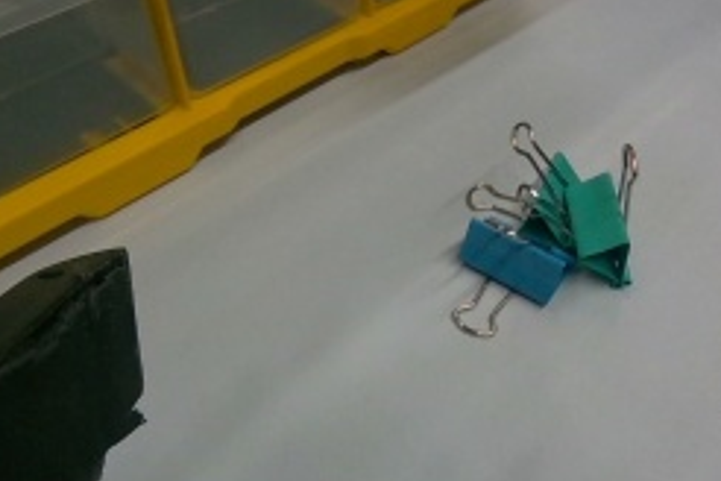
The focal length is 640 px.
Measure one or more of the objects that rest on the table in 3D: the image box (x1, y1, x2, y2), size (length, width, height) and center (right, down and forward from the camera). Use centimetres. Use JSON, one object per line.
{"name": "blue binder clip", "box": [451, 220, 574, 337], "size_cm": [4.2, 3.4, 2.0], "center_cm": [5.7, 1.5, 25.3]}

